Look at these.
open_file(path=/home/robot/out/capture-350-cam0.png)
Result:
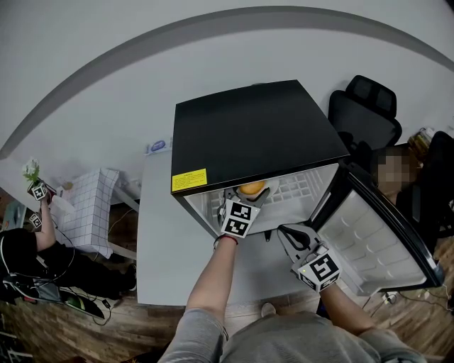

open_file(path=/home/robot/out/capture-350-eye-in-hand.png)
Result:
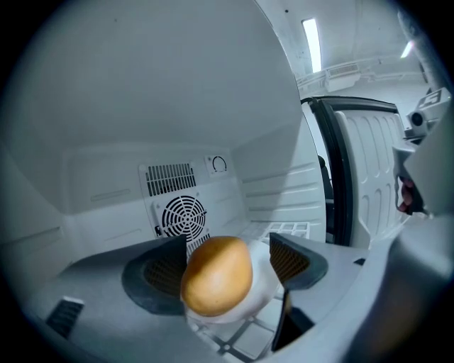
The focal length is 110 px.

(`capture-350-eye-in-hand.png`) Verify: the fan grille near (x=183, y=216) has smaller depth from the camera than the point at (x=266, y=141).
Yes.
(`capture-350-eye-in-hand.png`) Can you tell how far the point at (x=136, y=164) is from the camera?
131 mm.
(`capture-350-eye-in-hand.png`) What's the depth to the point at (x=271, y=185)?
247 mm.
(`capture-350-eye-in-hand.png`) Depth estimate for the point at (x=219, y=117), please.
140 mm.
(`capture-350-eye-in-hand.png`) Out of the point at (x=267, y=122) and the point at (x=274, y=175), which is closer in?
The point at (x=267, y=122).
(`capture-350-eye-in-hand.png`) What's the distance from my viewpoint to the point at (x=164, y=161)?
167 mm.
